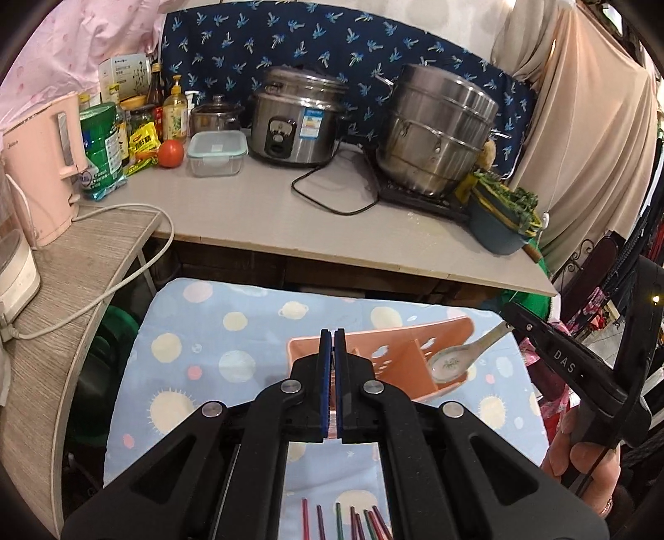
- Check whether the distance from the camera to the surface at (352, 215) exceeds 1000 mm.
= no
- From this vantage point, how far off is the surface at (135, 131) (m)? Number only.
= 0.475
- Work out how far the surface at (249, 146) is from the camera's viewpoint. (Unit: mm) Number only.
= 661
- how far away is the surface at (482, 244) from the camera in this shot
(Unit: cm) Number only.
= 61.2
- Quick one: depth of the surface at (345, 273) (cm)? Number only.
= 59.7
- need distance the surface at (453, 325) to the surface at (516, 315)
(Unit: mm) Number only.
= 72
